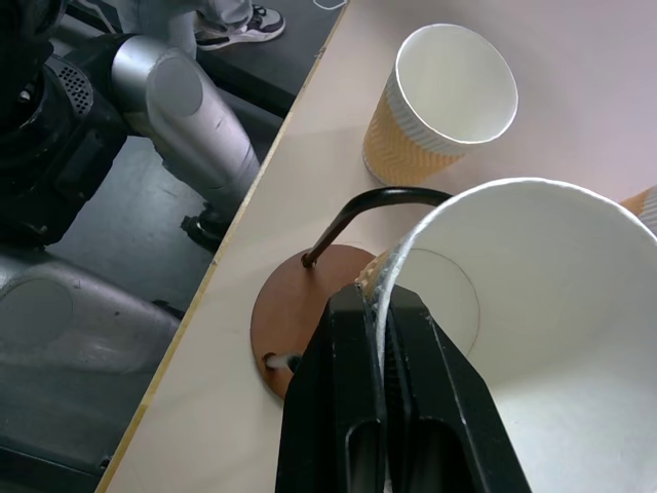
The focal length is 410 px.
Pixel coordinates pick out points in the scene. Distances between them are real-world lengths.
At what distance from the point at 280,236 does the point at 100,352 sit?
25.3 centimetres

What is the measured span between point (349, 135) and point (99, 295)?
28.2 centimetres

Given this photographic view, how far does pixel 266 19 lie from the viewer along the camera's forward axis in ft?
3.608

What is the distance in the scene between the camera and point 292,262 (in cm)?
25.8

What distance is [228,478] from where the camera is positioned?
0.749 feet

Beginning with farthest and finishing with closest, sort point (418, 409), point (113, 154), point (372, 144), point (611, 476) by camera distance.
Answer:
1. point (113, 154)
2. point (372, 144)
3. point (611, 476)
4. point (418, 409)

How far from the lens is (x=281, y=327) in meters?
0.247

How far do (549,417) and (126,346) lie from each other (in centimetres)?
40.5

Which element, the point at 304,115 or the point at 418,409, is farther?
the point at 304,115

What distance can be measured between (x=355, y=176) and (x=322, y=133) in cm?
3.9

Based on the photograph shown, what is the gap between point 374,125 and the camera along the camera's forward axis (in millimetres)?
260

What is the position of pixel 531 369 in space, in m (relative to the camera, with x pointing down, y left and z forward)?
(0.040, -0.068, 0.130)

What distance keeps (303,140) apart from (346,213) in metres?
0.136

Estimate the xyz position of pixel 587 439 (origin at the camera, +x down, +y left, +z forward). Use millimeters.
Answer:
(52, -72, 109)

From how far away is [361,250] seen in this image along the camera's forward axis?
27.1cm

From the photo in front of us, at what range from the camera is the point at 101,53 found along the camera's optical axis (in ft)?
1.193

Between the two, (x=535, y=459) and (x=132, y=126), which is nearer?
(x=535, y=459)

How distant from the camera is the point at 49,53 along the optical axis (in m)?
0.265

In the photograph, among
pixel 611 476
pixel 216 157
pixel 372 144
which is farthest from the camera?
pixel 216 157

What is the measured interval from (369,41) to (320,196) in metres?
0.139

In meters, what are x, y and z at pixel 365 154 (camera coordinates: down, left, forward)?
(-0.065, -0.031, 0.285)

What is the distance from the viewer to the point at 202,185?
529mm

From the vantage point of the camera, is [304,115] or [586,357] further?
[304,115]
